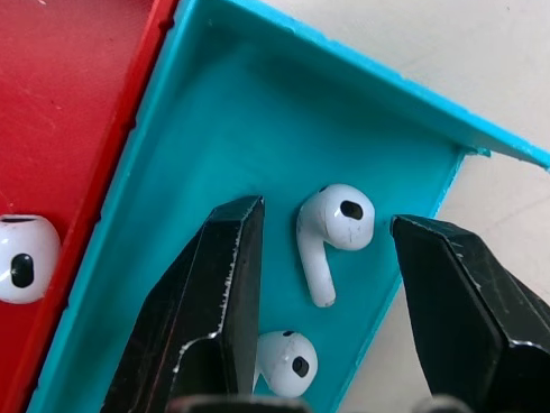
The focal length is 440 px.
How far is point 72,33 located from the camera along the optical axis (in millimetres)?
90

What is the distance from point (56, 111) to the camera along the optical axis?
94 mm

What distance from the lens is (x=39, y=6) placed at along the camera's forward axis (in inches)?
3.48

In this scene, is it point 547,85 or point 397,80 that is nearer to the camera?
point 397,80

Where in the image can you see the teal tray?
[223,110]

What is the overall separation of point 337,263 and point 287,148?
0.103ft

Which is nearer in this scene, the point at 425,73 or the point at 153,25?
the point at 153,25

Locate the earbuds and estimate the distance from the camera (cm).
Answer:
(331, 227), 9.8 cm

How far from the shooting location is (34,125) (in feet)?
0.308

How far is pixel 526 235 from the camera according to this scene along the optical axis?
0.120m

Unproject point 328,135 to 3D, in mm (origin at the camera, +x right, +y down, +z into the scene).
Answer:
(13, -17, 103)

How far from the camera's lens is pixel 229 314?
65mm

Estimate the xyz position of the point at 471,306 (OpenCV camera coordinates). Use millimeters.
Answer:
(30, 16, 67)

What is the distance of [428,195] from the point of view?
11.0 cm

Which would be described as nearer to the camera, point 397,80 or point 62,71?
point 397,80

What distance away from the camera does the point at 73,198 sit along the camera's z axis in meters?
0.098

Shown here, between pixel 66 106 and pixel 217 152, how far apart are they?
0.033 metres

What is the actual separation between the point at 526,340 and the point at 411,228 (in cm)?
3.9

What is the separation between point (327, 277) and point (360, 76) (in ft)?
0.161
